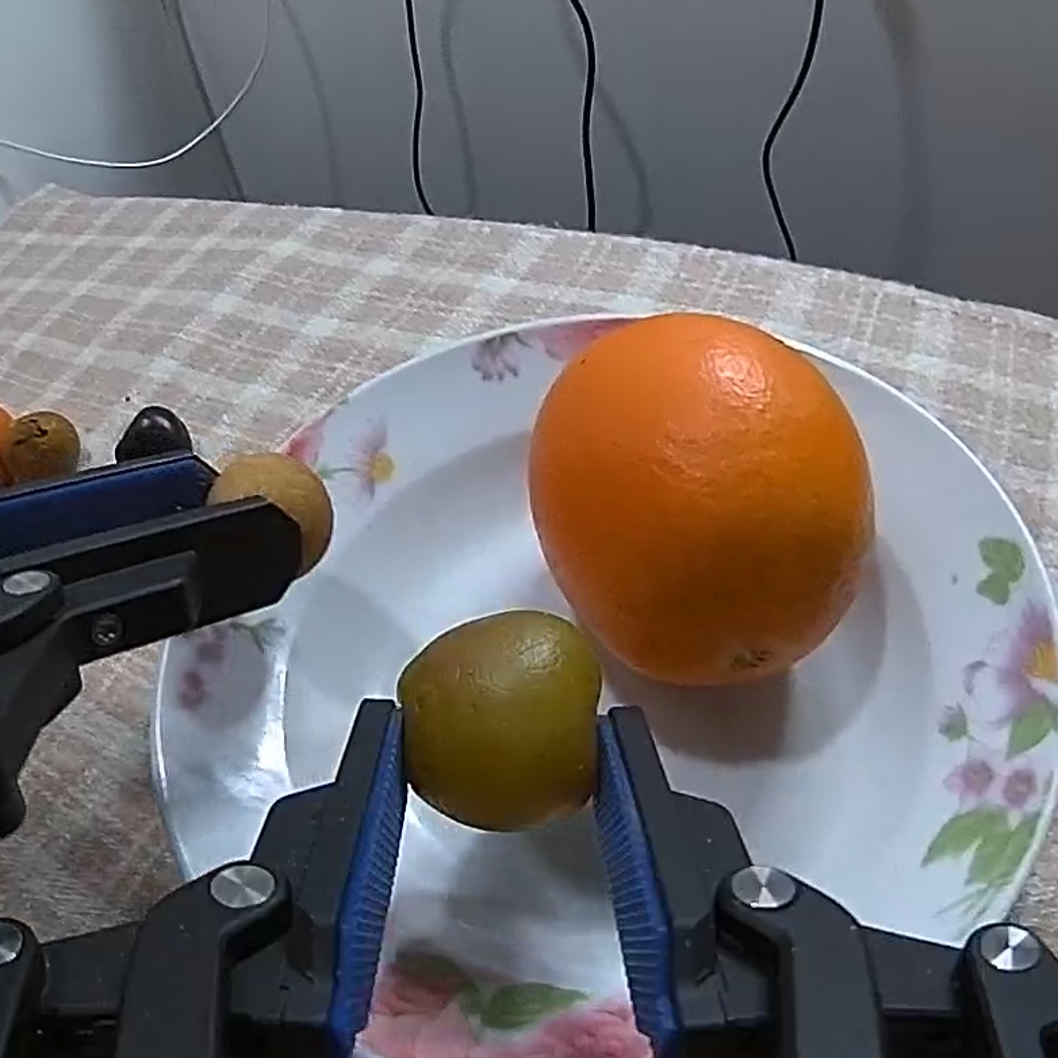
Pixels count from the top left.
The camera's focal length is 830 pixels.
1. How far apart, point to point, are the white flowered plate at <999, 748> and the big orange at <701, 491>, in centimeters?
Approx. 7.2 centimeters
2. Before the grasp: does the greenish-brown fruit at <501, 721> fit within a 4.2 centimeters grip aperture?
Yep
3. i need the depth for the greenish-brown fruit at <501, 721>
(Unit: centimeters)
Approx. 11.0 centimeters
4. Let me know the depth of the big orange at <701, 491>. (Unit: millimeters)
Approx. 128 millimeters
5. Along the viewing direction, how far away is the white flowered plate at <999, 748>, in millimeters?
Approx. 123 millimeters
